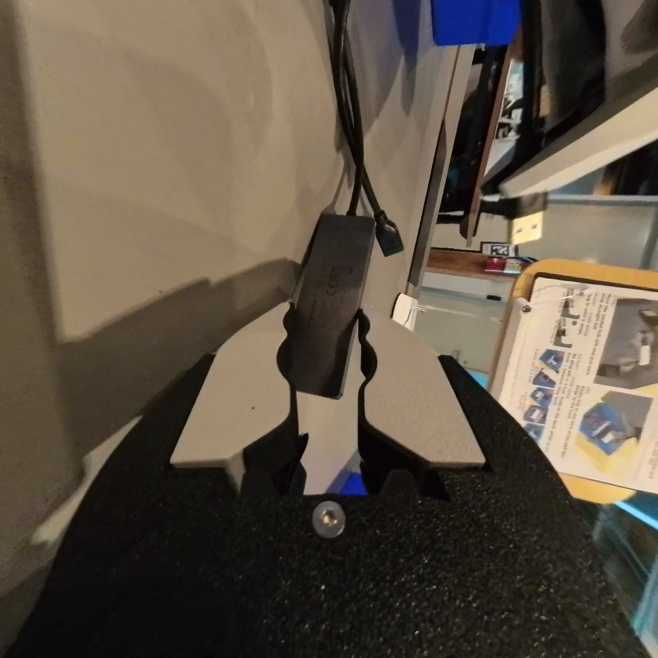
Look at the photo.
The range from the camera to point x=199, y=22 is 0.081 m.
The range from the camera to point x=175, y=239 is 0.088 m.
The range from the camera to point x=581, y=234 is 3.051 m.
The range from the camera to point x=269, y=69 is 0.107 m.
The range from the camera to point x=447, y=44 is 0.287 m.
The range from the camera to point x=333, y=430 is 0.269 m.
